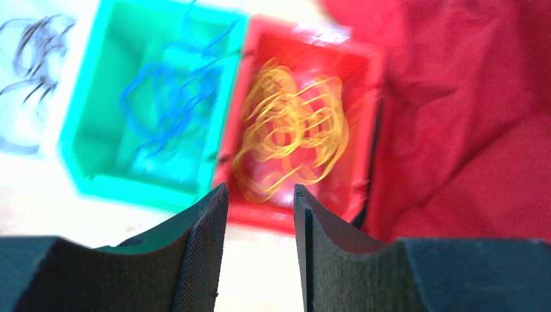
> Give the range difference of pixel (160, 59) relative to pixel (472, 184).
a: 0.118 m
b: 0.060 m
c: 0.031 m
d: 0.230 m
b
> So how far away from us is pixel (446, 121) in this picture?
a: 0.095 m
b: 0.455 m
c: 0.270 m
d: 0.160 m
c
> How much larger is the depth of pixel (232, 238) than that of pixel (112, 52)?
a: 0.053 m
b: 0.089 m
a
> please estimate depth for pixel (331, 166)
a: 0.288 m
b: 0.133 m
a
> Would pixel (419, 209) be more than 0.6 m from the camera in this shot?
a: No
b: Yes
a
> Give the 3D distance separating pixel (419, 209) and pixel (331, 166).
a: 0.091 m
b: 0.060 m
a
